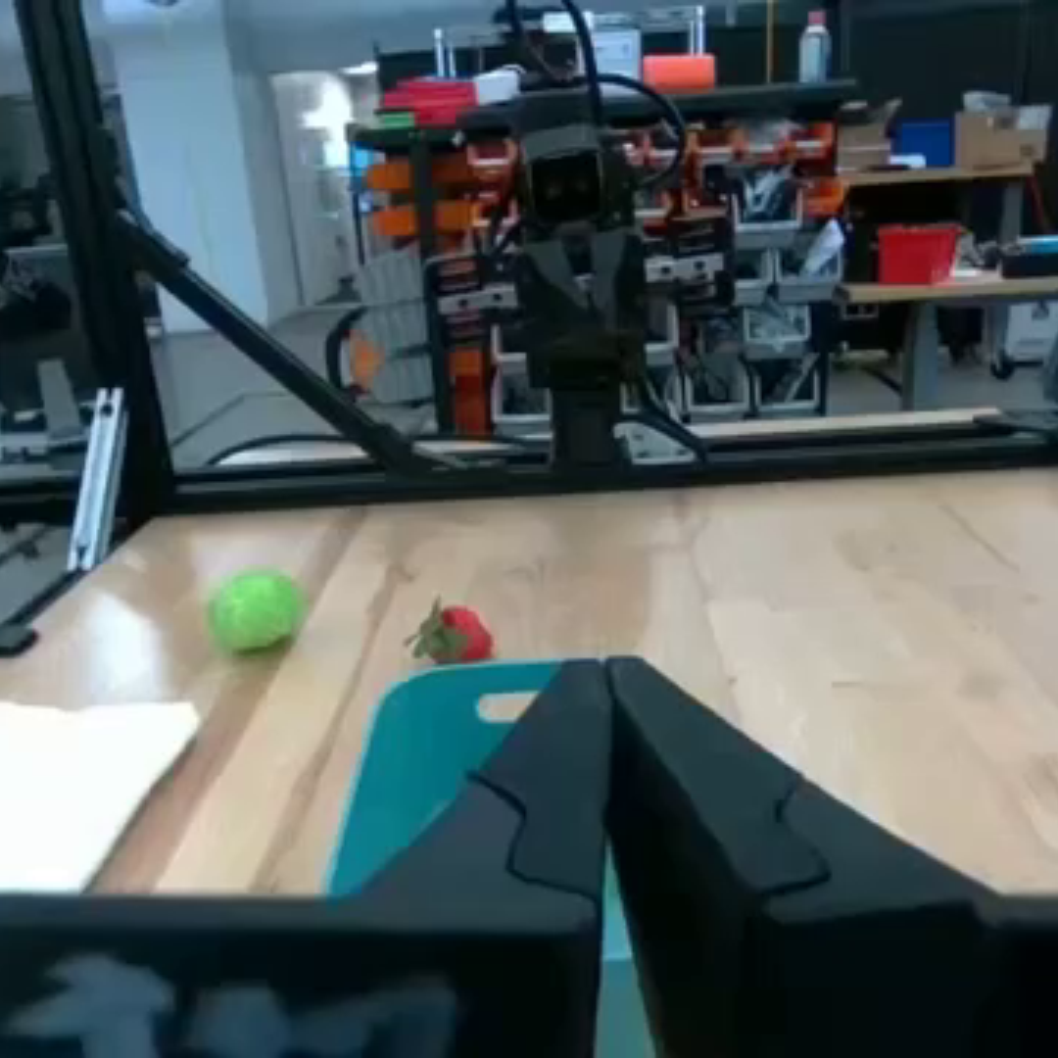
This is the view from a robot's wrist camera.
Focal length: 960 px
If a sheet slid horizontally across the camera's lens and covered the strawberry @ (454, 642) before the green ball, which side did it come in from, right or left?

right

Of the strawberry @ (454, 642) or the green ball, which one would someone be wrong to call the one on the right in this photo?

the green ball

